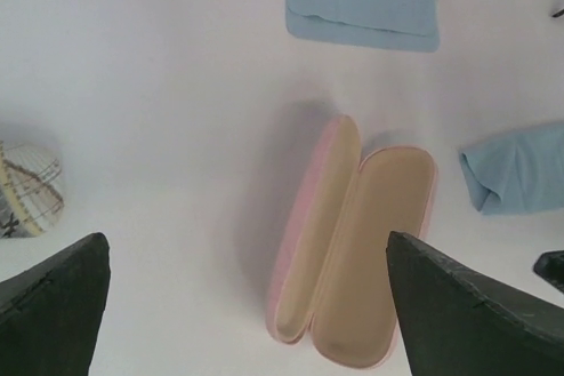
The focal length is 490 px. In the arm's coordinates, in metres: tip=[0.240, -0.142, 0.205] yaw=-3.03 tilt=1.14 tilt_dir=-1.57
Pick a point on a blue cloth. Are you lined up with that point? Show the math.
Blue cloth: at (531, 170)
Spot straight below the gripper: (187, 281)
Gap right in the image ≈ 0.289 m
Gap up in the image ≈ 0.093 m
Image right, in the arm's axes = (cos(yaw), sin(yaw)) = (cos(-3.03), sin(-3.03)) = (-0.994, -0.111)
Image up, in the arm's axes = (-sin(yaw), cos(yaw)) = (0.111, -0.994)
Move = gap right × image right + gap up × image up = 0.289 × (-0.994, -0.111) + 0.093 × (0.111, -0.994) = (-0.277, -0.125) m
Goal = tip + move = (0.240, -0.142) + (-0.277, -0.125) = (-0.037, -0.267) m
Length of the move = √((-0.277)² + (-0.125)²) = 0.304 m
Lined up (within 0.02 m)? 0.304 ≥ 0.02, so no
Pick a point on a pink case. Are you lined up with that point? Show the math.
Pink case: at (367, 199)
Spot straight below the gripper: (187, 281)
Gap right in the image ≈ 0.128 m
Gap up in the image ≈ 0.059 m
Image right, in the arm's axes = (cos(yaw), sin(yaw)) = (cos(-3.03), sin(-3.03)) = (-0.994, -0.111)
Image up, in the arm's axes = (-sin(yaw), cos(yaw)) = (0.111, -0.994)
Move = gap right × image right + gap up × image up = 0.128 × (-0.994, -0.111) + 0.059 × (0.111, -0.994) = (-0.121, -0.073) m
Goal = tip + move = (0.240, -0.142) + (-0.121, -0.073) = (0.119, -0.215) m
Length of the move = √((-0.121)² + (-0.073)²) = 0.141 m
Lined up (within 0.02 m)? 0.141 ≥ 0.02, so no
